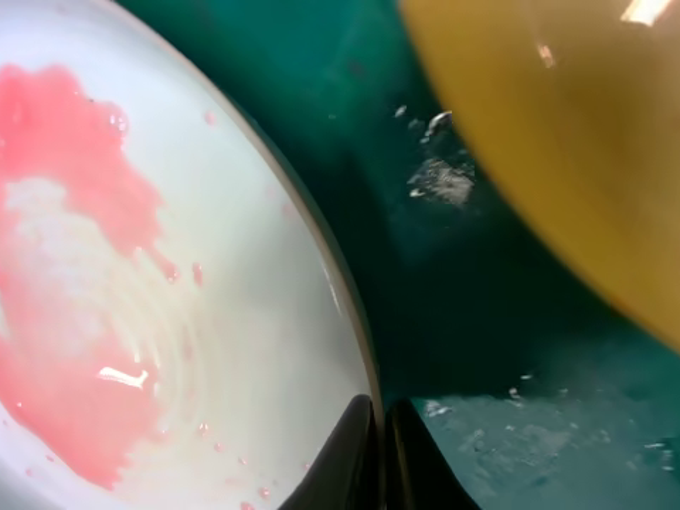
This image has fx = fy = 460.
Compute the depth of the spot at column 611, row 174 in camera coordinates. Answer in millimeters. Roughly 73 mm from the viewpoint.
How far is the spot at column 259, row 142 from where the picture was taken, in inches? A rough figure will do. 4 in or so.
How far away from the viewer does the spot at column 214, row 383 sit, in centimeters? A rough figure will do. About 11 cm.
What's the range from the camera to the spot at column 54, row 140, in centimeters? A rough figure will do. The depth is 11 cm.
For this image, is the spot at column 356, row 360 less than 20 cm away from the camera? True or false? True.
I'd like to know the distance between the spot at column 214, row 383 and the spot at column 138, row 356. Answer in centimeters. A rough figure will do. My estimate is 2 cm.
